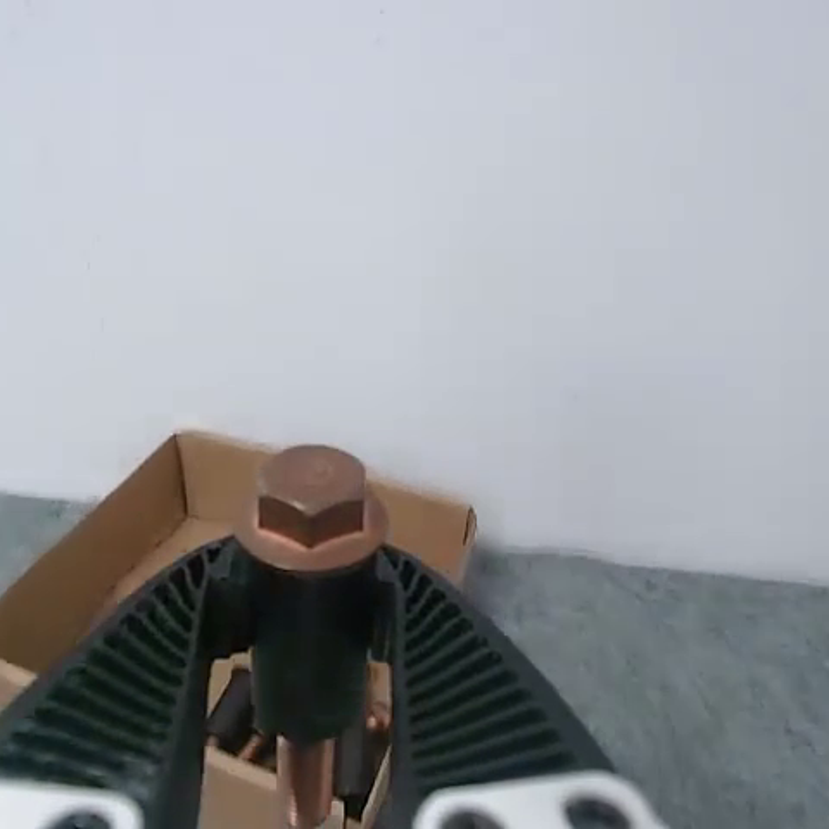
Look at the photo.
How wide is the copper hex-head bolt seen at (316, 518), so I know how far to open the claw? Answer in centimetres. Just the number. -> 2.0
